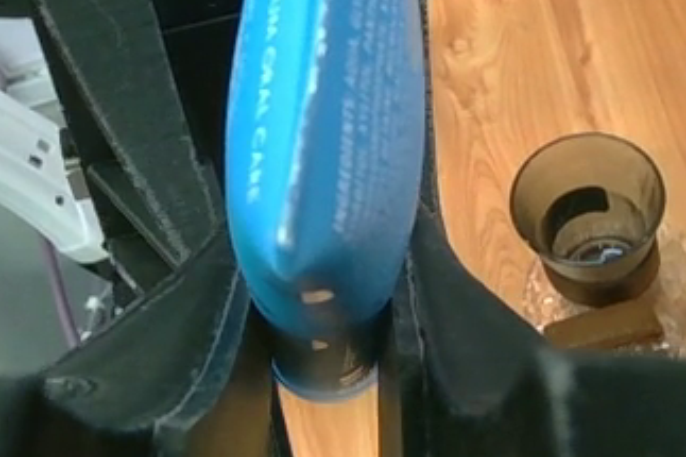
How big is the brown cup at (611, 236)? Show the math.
Physical size: about 9.5 cm
Edges: (550, 144), (646, 288)
Apparent size = sqrt((646 - 550)^2 + (288 - 144)^2) = 173 px
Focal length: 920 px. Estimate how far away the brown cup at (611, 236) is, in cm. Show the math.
Distance from the camera = focal length * physical size / apparent size = 920 * 9.5 / 173 = 50.5 cm
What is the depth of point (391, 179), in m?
0.096
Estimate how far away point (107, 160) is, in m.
0.185
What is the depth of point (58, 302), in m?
0.725
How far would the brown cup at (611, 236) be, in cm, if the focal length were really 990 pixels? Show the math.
Distance from the camera = focal length * physical size / apparent size = 990 * 9.5 / 173 = 54.4 cm
